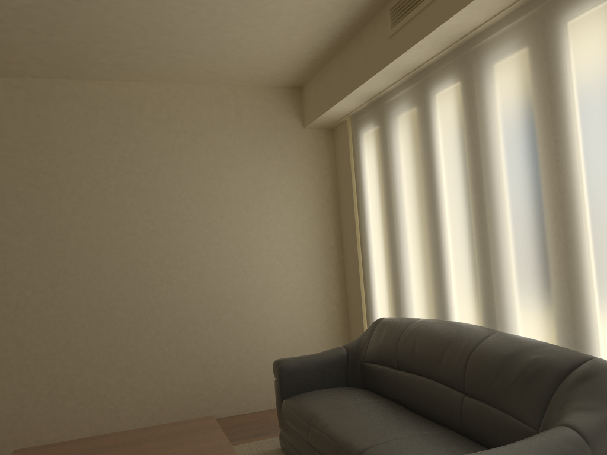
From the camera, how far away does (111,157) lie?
4.49 m

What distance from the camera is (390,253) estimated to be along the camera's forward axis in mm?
4192

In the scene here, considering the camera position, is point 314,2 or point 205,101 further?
point 205,101

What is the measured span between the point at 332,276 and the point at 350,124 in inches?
57.1

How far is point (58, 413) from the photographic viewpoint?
4.22m

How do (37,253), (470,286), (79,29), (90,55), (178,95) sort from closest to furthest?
(470,286) → (79,29) → (90,55) → (37,253) → (178,95)

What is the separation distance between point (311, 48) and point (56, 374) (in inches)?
130

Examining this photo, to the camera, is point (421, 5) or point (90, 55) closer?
point (421, 5)

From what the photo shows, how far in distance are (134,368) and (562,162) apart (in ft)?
11.8

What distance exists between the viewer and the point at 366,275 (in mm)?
4616

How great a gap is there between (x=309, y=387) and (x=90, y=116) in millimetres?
2876

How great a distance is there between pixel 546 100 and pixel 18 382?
13.8 ft

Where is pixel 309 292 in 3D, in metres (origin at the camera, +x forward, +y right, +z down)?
(5.00, 0.06, 0.62)

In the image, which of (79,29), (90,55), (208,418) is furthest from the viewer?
(90,55)

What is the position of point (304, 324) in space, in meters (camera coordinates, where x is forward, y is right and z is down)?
(4.95, 0.01, 0.92)

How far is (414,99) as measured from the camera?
12.3 ft

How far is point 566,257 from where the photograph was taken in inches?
100.0

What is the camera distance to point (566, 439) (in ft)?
6.20

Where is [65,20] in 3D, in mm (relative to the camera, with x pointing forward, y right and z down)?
(3376, -1529, -1331)

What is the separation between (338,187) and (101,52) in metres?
2.39

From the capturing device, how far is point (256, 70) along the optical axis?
455 centimetres

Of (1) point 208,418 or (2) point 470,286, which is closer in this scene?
(1) point 208,418

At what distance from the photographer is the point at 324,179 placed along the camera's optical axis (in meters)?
5.13
